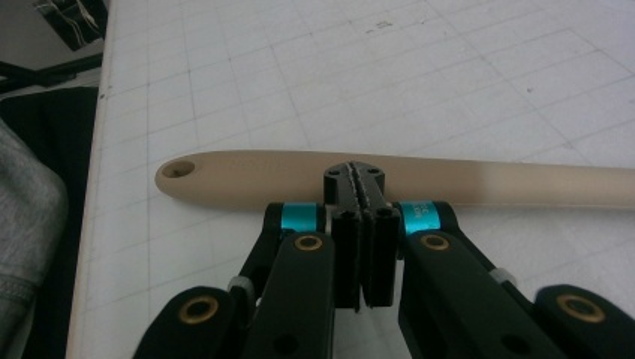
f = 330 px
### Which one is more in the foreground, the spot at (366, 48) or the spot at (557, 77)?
the spot at (557, 77)

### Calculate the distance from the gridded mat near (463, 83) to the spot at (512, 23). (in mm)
approx. 54 mm

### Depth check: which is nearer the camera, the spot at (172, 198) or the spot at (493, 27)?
the spot at (172, 198)

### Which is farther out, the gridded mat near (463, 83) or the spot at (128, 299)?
the gridded mat near (463, 83)

